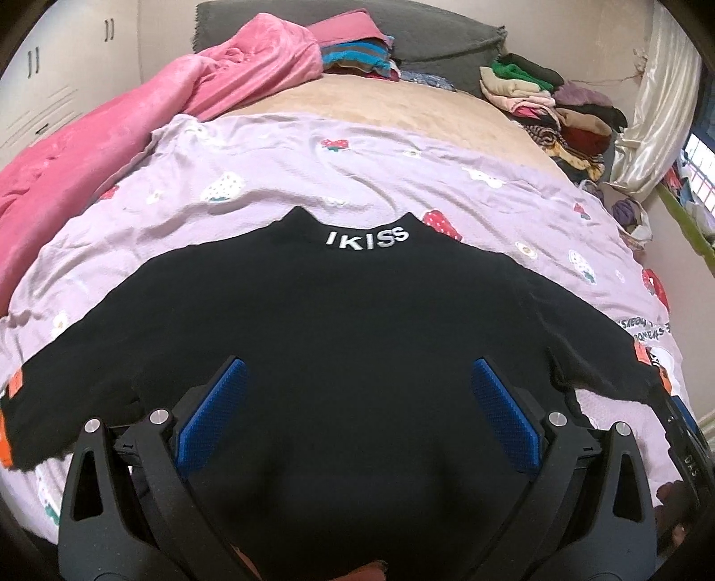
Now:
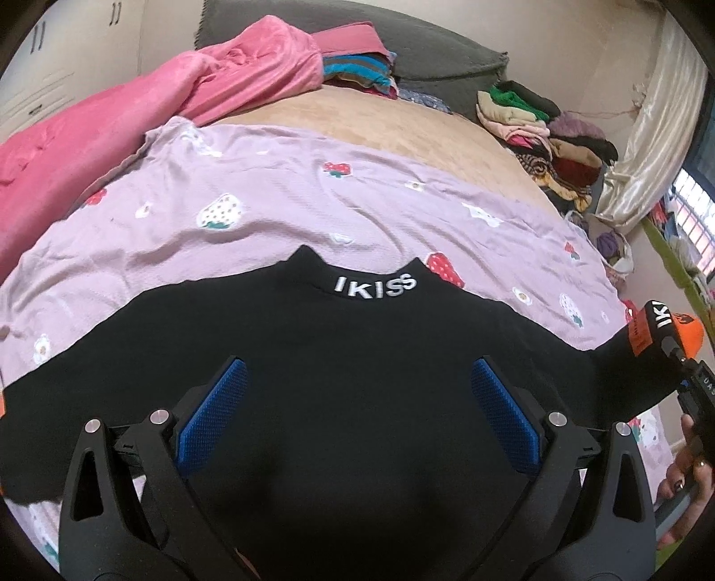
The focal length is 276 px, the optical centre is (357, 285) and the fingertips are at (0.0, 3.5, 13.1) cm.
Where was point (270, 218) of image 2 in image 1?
[266, 187]
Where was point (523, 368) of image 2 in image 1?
[532, 320]
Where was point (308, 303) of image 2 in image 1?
[301, 257]
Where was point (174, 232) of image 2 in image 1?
[179, 207]
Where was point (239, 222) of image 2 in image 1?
[239, 194]
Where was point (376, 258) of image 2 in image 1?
[370, 216]
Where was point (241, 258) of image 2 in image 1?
[241, 224]
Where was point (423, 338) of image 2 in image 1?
[417, 285]
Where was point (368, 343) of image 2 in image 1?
[360, 289]
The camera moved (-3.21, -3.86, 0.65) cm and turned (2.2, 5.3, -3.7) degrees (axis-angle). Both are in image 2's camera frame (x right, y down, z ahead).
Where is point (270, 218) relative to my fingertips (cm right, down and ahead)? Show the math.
Match in image 1: (266, 187)
Lens distortion: too large to triangulate
Depth ~ 29.5 cm
Right of the camera ~ -9.9 cm
Down from the camera ~ -7.5 cm
From the fingertips = (right, down, depth) - fingertips = (-9.9, -7.5, 29.5) - (0.0, 3.5, 13.1) = (-9.9, -11.0, 16.4) cm
Is that point where the fingertips would close? no
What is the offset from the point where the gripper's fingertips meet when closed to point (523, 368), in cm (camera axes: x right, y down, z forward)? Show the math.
Match in image 1: (532, 320)
Lens distortion: too large to triangulate
Depth ~ 25.9 cm
Right of the camera ~ 18.8 cm
Down from the camera ~ 9.5 cm
From the fingertips = (right, down, depth) - fingertips = (18.8, 9.5, 25.9) - (0.0, 3.5, 13.1) = (18.8, 6.0, 12.8) cm
Is that point where the fingertips would close? no
